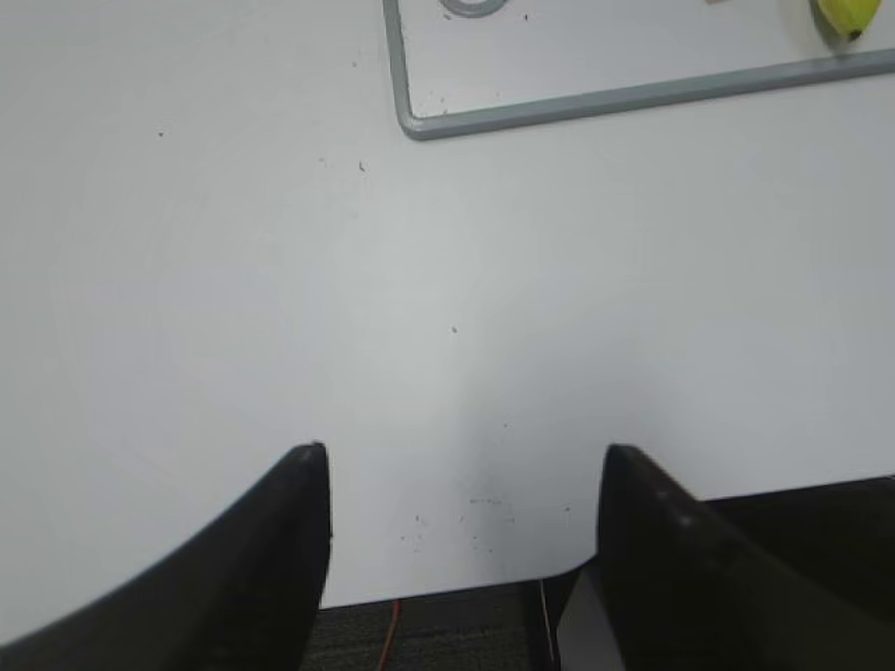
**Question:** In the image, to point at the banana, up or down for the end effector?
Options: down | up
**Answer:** up

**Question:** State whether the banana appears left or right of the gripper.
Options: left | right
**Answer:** right

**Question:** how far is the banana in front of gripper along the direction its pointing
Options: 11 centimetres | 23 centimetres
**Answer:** 23 centimetres

